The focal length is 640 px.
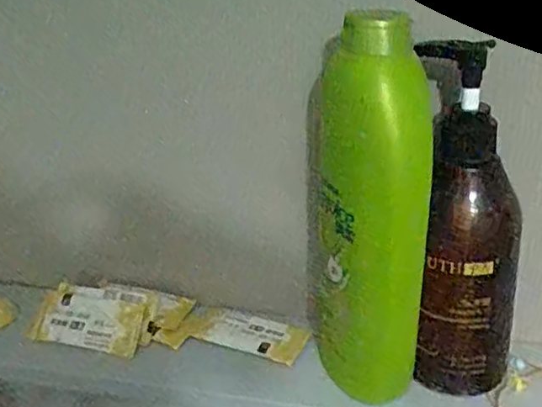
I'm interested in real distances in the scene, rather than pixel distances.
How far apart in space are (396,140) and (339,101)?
0.110ft

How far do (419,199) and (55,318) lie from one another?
256 millimetres

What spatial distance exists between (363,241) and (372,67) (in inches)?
3.27

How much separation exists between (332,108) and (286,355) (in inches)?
6.78

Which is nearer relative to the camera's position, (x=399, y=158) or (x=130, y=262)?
(x=399, y=158)

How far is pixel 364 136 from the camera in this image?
0.293 meters

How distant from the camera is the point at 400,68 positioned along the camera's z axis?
0.287 m

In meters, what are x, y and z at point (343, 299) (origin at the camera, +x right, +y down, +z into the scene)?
(0.038, 0.051, 0.335)

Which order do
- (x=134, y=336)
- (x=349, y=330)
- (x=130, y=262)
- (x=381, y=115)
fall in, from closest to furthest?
(x=381, y=115) < (x=349, y=330) < (x=134, y=336) < (x=130, y=262)

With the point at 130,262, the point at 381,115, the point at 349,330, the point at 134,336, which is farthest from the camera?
the point at 130,262

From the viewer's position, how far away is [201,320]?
42.1 centimetres

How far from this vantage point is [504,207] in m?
0.322

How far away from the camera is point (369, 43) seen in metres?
0.284

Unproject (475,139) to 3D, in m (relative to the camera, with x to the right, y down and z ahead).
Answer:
(0.101, -0.032, 0.313)

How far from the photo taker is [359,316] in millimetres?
328

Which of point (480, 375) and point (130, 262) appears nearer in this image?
point (480, 375)

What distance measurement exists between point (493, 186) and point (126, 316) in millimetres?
237

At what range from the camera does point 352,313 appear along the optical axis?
333 mm

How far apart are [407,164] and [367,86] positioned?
40mm

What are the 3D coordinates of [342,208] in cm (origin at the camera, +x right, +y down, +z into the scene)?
(3.5, 0.2, 31.3)

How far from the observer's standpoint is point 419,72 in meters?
0.291

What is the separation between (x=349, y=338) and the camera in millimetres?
341

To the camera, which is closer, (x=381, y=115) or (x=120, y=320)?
(x=381, y=115)
